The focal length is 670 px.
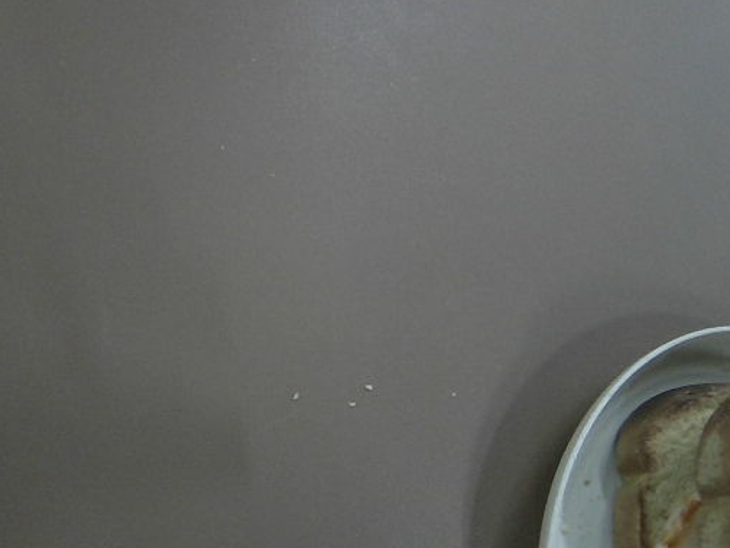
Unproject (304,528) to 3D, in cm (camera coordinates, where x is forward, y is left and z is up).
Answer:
(24.1, 2.2, -9.0)

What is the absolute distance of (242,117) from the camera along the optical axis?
26.1cm

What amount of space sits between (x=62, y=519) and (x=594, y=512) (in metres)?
0.20

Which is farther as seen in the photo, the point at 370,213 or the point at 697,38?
the point at 697,38

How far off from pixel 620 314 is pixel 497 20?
0.474 ft

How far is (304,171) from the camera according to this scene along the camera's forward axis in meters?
0.27

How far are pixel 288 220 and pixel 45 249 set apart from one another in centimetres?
8.6

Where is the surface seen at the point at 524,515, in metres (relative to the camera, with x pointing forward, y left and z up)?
(0.268, -0.062, -0.095)

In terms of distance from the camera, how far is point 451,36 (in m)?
0.30

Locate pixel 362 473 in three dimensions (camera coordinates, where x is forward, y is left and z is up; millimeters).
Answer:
(251, 1, -74)

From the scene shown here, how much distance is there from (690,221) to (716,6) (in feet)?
0.41

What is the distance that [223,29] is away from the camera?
0.869 feet

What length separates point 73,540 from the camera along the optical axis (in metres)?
0.22

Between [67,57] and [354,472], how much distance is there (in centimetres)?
18.6

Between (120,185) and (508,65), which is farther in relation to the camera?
(508,65)

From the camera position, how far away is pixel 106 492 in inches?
8.78

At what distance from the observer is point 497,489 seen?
267 millimetres

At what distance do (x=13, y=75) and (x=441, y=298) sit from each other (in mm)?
180

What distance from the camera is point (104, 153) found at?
0.24 m

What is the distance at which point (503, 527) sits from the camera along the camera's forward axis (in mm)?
265

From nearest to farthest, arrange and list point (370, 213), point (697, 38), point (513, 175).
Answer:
point (370, 213), point (513, 175), point (697, 38)

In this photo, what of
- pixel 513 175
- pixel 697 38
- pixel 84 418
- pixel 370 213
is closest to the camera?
pixel 84 418

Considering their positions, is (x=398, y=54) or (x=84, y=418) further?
(x=398, y=54)
